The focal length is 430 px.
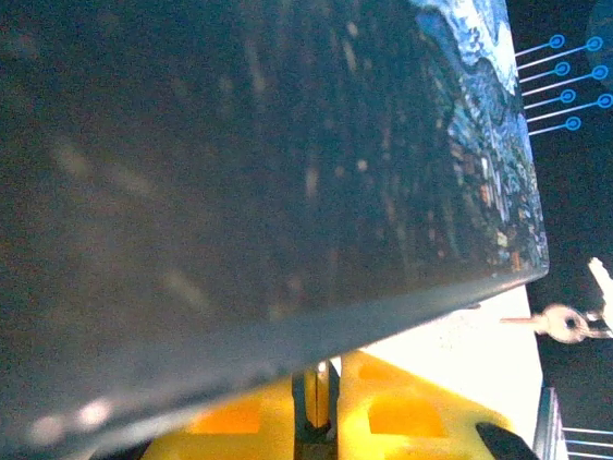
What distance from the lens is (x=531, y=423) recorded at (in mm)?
455

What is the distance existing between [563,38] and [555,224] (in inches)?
9.75

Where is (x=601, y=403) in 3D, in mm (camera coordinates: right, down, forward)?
(409, 241, 585)

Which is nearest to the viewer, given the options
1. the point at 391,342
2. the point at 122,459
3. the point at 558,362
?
the point at 122,459

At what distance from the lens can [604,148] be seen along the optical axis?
54.0 cm

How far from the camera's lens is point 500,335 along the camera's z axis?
0.391 m

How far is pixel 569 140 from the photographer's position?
55.9cm

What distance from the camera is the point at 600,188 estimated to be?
0.550 meters

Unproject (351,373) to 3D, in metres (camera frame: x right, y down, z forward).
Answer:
(0.008, 0.026, 0.078)

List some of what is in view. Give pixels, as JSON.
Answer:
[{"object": "key", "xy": [559, 324]}]

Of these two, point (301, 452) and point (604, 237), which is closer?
point (301, 452)

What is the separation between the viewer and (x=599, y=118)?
1.763 ft

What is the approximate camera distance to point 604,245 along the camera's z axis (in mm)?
558

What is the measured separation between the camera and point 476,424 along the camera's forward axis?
6.2 cm

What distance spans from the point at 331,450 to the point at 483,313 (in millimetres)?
319

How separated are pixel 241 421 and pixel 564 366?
67.9 centimetres

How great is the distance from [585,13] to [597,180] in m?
0.215

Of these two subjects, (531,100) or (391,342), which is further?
(531,100)
